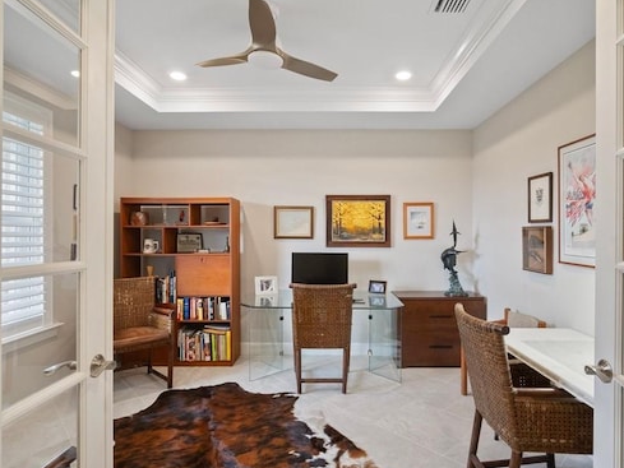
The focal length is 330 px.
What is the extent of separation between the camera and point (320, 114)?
3.35 metres

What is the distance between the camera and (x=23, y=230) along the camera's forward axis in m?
0.83

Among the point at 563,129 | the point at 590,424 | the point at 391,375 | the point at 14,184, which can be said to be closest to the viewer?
the point at 14,184

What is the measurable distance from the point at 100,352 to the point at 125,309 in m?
2.42

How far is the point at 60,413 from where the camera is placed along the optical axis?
36.5 inches

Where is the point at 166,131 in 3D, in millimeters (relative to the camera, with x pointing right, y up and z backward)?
(-1648, 1164, -3918)

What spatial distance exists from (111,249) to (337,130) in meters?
3.14

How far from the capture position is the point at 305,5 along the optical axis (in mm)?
2047

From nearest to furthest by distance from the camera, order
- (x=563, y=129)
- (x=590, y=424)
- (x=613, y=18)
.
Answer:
1. (x=613, y=18)
2. (x=590, y=424)
3. (x=563, y=129)

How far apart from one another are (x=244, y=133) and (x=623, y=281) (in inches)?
143

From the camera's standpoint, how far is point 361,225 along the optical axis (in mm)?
3782

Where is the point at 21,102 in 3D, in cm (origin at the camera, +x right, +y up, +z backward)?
(-69, 31, -83)

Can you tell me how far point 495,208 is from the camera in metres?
3.21

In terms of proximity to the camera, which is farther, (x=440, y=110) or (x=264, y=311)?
(x=264, y=311)

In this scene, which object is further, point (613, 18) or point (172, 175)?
point (172, 175)

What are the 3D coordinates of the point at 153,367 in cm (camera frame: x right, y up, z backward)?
(-160, -136, -344)

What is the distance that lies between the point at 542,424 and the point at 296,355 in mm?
1859

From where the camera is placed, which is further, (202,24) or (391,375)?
(391,375)

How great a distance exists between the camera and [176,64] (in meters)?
2.80

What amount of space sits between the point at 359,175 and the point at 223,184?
5.09 feet

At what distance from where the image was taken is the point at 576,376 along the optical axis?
137 cm

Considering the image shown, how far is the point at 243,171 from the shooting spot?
387 centimetres

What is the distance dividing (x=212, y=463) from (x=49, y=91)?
2.00 meters
